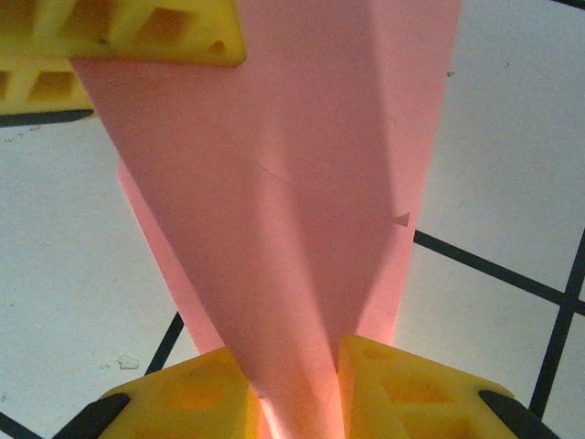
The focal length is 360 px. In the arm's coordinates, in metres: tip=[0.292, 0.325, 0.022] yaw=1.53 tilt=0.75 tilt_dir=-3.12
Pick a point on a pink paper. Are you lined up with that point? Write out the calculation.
Pink paper: at (277, 168)
Spot straight below the gripper: (300, 356)
Offset right in the image: about -0.005 m
Offset up in the image: about 0.052 m
Image right, in the arm's axes = (cos(yaw), sin(yaw)) = (cos(1.53), sin(1.53)) = (0.041, 0.999)
Image up, in the arm's axes = (-sin(yaw), cos(yaw)) = (-0.999, 0.041)
Move = offset right * image right + offset up * image up = -0.005 * (0.041, 0.999) + 0.052 * (-0.999, 0.041) = (-0.052, -0.003) m
Goal = tip + move = (0.292, 0.325) + (-0.052, -0.003) = (0.240, 0.322) m
Length of the move = sqrt((-0.052)^2 + (-0.003)^2) = 0.052 m
Lined up (within 0.02 m)? 0.052 >= 0.02, so no
